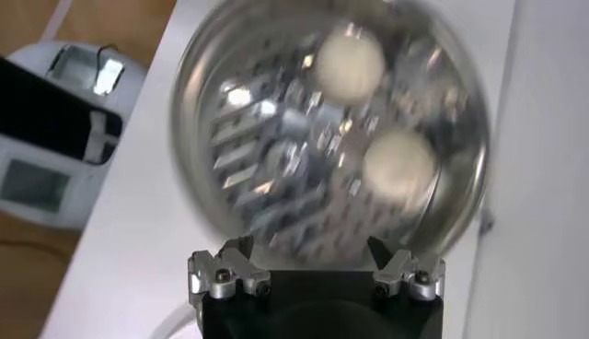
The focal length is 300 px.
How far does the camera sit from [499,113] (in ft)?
1.821

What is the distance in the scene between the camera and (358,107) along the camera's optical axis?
1.131 ft

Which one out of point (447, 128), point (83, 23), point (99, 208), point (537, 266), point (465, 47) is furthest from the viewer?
point (83, 23)

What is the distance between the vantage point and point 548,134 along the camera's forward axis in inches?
19.96

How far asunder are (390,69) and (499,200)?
33.0 cm

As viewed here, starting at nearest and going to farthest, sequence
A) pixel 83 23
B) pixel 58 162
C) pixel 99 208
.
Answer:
pixel 99 208, pixel 58 162, pixel 83 23

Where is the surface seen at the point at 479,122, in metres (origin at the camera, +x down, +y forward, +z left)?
(-0.046, 0.284, -0.173)

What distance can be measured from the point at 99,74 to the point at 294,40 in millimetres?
918

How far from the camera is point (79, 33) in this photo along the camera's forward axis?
47.15 inches

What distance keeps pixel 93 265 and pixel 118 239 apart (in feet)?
0.151

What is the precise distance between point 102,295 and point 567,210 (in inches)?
29.31

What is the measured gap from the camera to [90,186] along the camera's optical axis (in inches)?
35.40

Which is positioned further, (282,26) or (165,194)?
(165,194)

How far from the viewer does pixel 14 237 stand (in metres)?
1.075

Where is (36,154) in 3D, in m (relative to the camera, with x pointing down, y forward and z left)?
(-0.048, 0.875, 0.767)

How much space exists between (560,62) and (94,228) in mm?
777

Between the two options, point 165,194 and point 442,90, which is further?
point 165,194

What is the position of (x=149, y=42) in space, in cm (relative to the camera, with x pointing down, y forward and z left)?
(-52.6, 123.1, 61.1)

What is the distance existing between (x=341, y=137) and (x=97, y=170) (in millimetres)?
859

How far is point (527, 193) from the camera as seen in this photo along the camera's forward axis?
1.672ft

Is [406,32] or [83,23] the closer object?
[406,32]

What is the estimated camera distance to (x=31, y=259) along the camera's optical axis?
3.555 feet

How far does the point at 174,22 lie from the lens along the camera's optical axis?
1.600 feet
